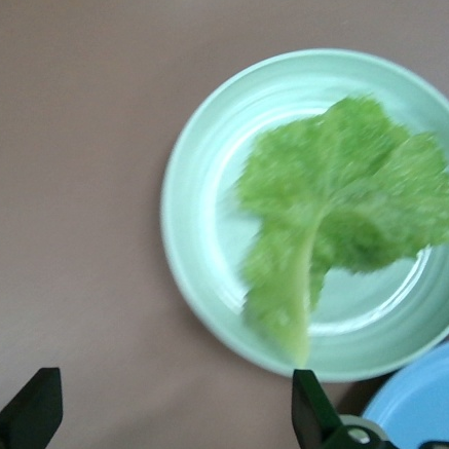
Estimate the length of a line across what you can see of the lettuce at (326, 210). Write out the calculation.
Actual size ≈ 13.8 cm
Edges: (245, 280), (418, 133)
Apparent size = √((418 - 245)² + (280 - 133)²) = 227 px
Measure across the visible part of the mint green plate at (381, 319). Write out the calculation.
Actual size ≈ 19.8 cm
Edges: (328, 49), (328, 380)
Apparent size = 380 - 49 = 331 px
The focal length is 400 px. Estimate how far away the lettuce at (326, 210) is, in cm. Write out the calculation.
Distance from the camera = focal length × actual size / apparent size = 400 × 13.8 / 227 = 24.3 cm
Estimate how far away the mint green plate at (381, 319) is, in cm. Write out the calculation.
Distance from the camera = focal length × actual size / apparent size = 400 × 19.8 / 331 = 23.9 cm
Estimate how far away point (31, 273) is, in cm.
25.6
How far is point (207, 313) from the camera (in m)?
0.228
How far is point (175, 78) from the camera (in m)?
0.269
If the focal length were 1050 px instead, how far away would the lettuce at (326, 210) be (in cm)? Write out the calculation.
Distance from the camera = focal length × actual size / apparent size = 1050 × 13.8 / 227 = 63.8 cm
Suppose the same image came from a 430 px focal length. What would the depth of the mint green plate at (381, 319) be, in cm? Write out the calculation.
Distance from the camera = focal length × actual size / apparent size = 430 × 19.8 / 331 = 25.7 cm
